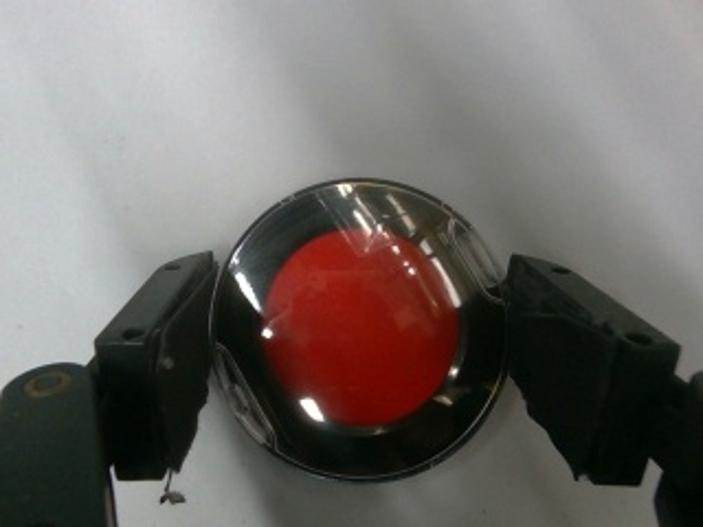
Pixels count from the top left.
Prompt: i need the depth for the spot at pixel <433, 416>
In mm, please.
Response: about 83 millimetres

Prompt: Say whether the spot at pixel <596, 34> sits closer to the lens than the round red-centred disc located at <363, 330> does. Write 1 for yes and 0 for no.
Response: 0

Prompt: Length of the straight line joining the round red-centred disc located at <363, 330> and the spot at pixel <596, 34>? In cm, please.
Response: about 9.1 centimetres

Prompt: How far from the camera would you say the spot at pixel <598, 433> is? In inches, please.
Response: about 2.7 inches

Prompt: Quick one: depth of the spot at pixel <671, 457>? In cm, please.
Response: about 6.7 centimetres

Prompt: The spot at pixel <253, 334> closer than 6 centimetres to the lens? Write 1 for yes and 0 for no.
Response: 0

